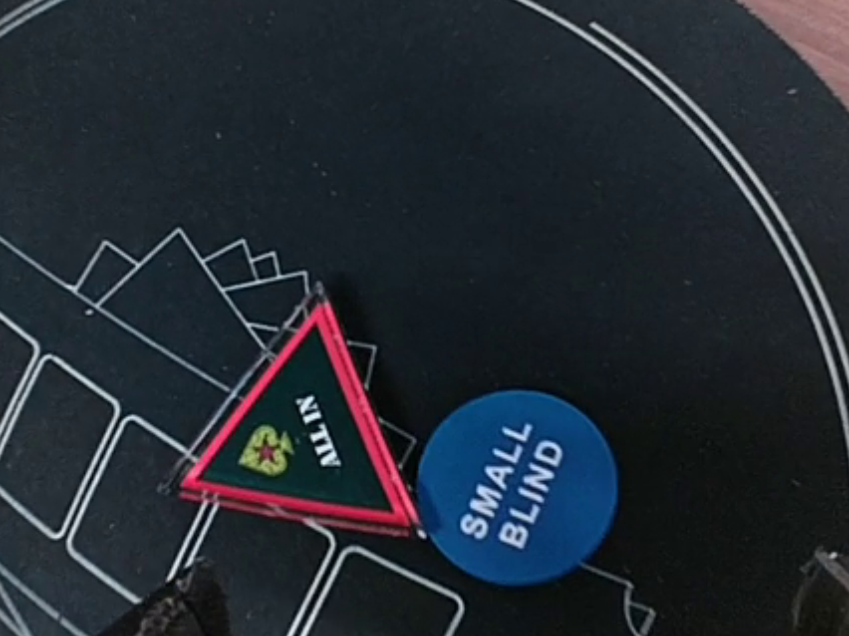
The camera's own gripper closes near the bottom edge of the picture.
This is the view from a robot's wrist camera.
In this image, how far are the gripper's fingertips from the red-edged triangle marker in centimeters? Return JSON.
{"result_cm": 8.5}
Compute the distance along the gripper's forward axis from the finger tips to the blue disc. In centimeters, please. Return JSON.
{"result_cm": 6.1}
